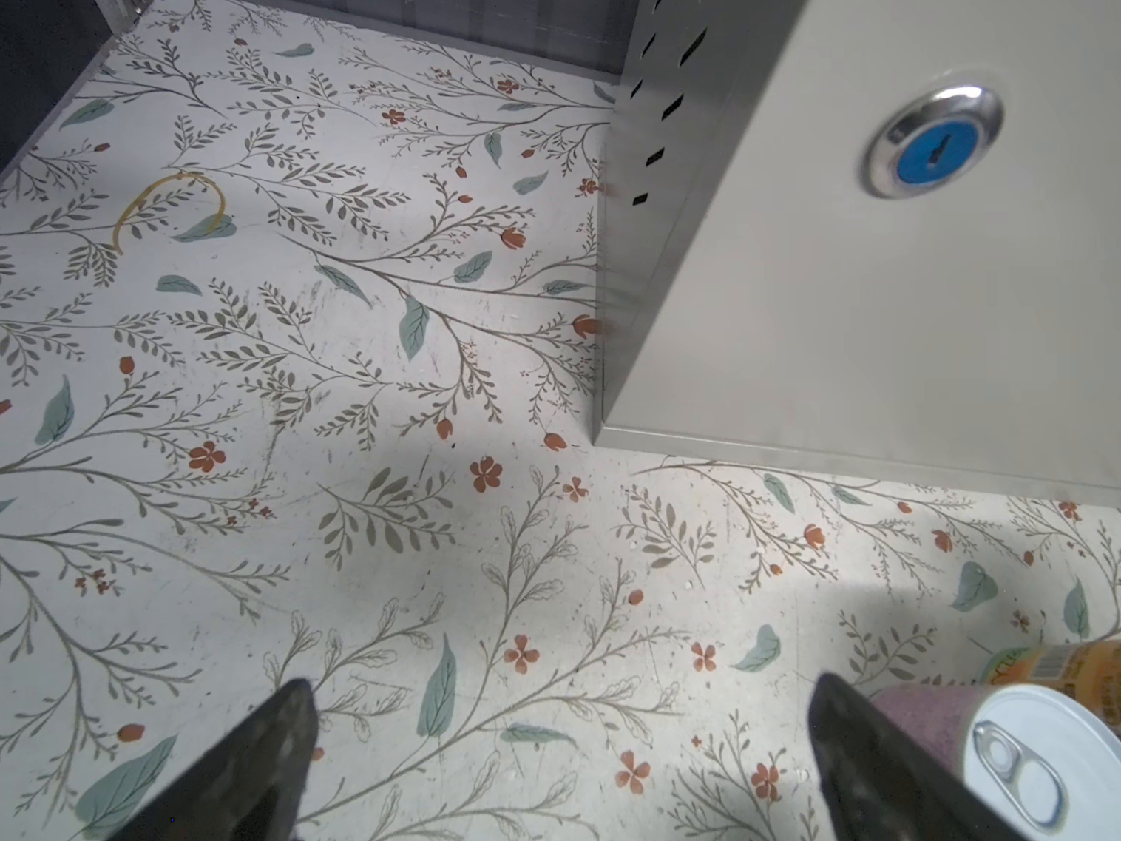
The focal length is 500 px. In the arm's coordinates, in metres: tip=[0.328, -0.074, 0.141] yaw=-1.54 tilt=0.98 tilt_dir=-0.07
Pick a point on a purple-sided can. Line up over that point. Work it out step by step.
Purple-sided can: at (1063, 775)
Where the gripper would land: (507, 714)
Error right in the image: about 0.186 m
Error up in the image: about -0.020 m
Image right, in the arm's axes = (cos(yaw), sin(yaw)) = (cos(-1.54), sin(-1.54)) = (0.031, -1.000)
Image up, in the arm's axes = (-sin(yaw), cos(yaw)) = (1.000, 0.031)
Move = error right * image right + error up * image up = 0.186 * (0.031, -1.000) + (-0.020) * (1.000, 0.031) = (-0.014, -0.187) m
Target = tip + move = (0.328, -0.074) + (-0.014, -0.187) = (0.314, -0.261) m
Distance to move = sqrt((-0.014)^2 + (-0.187)^2) = 0.188 m
Lined up to begin with (within 0.02 m)? 0.188 >= 0.02, so no
